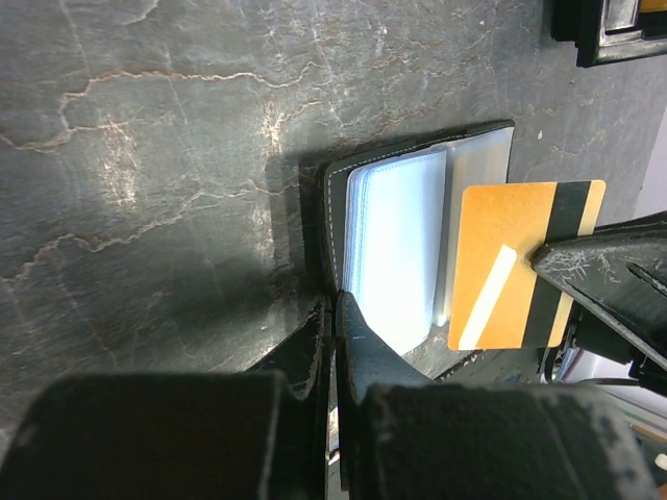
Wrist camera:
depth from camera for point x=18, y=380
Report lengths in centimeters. 9.2 centimeters
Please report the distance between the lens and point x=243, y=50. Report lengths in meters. 0.109 meters
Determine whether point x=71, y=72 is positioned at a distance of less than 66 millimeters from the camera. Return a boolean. false
